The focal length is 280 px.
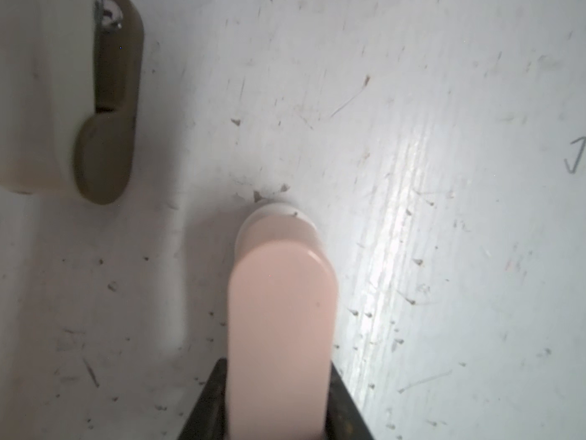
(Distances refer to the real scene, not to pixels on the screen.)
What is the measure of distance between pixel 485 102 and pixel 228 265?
0.344 ft

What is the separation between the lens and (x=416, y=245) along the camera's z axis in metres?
0.105

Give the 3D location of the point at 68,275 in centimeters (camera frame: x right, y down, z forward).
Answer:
(-8.1, 1.9, 9.7)

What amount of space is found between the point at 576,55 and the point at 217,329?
0.155m

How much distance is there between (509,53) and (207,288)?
13.0 centimetres

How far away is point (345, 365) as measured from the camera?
0.108 m

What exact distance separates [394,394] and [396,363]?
1.1 cm

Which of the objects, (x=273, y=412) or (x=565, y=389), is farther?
(x=565, y=389)

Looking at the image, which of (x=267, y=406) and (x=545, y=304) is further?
(x=545, y=304)

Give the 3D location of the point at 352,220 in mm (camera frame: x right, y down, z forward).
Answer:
(21, 0, 103)

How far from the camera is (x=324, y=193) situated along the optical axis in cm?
10.1

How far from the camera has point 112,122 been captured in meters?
0.081

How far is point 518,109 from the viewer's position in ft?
0.339

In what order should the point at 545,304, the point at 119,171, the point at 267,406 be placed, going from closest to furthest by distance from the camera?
the point at 267,406 → the point at 119,171 → the point at 545,304

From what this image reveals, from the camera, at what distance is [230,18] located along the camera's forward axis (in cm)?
9.3

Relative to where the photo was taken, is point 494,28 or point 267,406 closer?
point 267,406

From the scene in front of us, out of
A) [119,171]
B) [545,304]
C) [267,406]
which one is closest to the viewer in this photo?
[267,406]

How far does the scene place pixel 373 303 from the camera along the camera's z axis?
10.6 centimetres

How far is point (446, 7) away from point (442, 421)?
13.8cm

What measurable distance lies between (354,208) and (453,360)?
2.54 inches

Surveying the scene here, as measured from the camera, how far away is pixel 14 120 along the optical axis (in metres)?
0.062

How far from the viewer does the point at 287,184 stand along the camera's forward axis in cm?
10.0

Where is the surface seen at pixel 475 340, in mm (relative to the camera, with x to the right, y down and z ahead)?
(66, 41, 110)
